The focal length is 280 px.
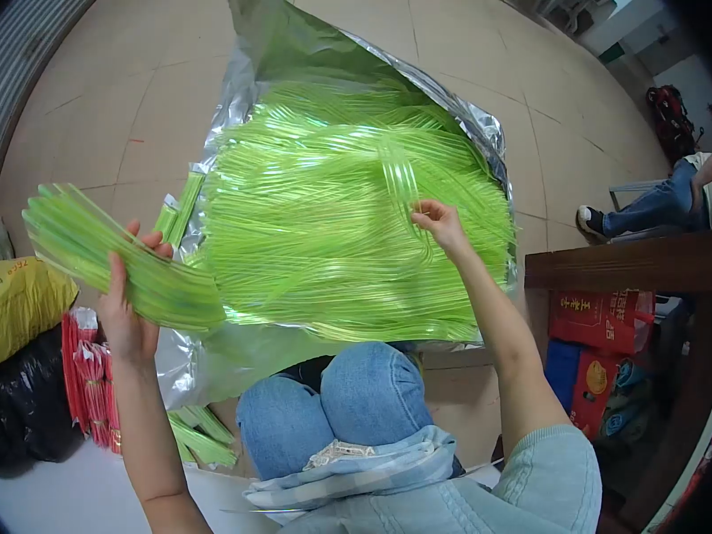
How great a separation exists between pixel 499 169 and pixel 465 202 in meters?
0.175

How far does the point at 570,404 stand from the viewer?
604 millimetres

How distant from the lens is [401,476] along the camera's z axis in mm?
224

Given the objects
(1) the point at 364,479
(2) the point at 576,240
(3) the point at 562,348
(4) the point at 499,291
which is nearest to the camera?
(1) the point at 364,479

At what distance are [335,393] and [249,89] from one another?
821 millimetres

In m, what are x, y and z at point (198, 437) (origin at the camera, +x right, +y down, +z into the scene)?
(-0.463, 0.519, 0.607)

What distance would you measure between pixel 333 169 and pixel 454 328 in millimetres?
456

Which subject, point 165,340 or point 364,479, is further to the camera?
point 165,340

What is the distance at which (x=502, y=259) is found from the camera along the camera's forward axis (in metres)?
0.647

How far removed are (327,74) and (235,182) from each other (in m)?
0.445

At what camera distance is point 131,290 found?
18.8 cm

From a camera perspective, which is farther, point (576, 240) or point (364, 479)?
point (576, 240)

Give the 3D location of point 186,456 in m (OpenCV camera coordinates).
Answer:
(-0.529, 0.614, 0.592)

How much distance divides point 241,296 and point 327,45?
705 millimetres

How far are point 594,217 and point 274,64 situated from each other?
1300 mm

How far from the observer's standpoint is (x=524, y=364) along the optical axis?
0.292 meters

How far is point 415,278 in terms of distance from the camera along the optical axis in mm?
614

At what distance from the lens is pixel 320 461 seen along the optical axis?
0.250 meters

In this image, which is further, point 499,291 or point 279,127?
point 279,127

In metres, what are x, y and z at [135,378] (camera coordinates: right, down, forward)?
(-0.206, 0.107, 0.181)

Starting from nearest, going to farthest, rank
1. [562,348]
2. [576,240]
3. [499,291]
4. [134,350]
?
1. [134,350]
2. [499,291]
3. [562,348]
4. [576,240]

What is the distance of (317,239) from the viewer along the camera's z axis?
0.563 m

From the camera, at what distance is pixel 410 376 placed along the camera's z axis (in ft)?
1.021
